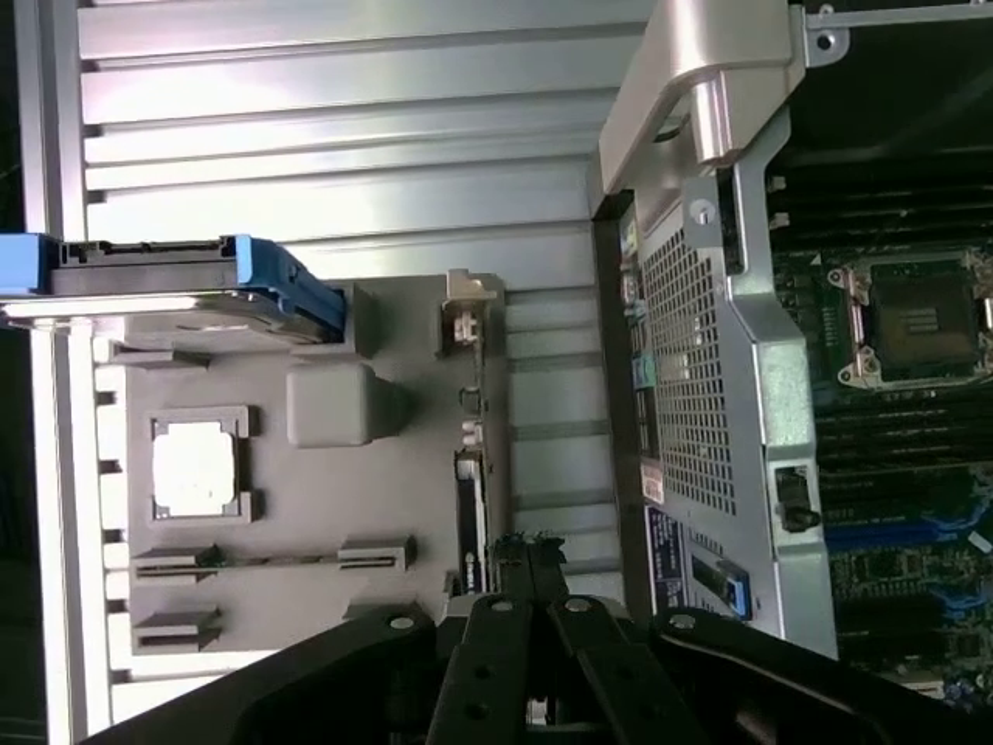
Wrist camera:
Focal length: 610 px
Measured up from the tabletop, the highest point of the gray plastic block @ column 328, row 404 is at 146 mm.
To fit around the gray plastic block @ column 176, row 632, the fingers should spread 21 mm.
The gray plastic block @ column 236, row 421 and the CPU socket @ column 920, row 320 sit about 383 mm from each other.
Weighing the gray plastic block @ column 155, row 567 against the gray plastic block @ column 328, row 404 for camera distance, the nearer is the gray plastic block @ column 328, row 404.
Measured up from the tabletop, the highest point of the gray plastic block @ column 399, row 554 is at 33 mm.
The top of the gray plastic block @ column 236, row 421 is 22 mm above the tabletop.
